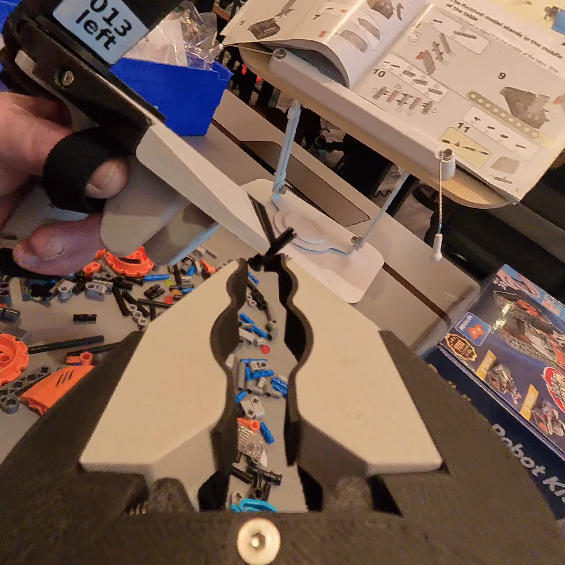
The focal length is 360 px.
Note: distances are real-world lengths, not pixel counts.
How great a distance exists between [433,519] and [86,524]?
0.053 m

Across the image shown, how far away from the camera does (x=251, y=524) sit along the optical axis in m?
0.050

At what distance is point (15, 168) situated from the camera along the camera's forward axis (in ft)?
0.515

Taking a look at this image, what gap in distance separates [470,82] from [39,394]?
0.435 meters

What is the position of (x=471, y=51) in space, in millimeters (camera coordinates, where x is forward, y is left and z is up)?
(361, -179, 220)

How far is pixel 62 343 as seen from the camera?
0.781 ft

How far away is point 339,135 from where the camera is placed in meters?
3.256

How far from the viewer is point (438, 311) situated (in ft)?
1.605

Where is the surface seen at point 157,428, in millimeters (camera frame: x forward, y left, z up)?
(66, 24, -28)

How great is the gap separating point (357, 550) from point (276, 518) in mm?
12

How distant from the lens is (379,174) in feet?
7.131

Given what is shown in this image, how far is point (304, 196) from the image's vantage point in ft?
1.925

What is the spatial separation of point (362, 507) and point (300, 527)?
0.012 meters

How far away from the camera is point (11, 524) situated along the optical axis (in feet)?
0.167

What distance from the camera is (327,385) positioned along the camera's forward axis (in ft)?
0.258

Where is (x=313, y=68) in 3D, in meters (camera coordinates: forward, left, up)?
(0.357, -0.029, 0.207)

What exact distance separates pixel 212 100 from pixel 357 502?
0.597m

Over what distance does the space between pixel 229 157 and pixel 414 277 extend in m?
0.343
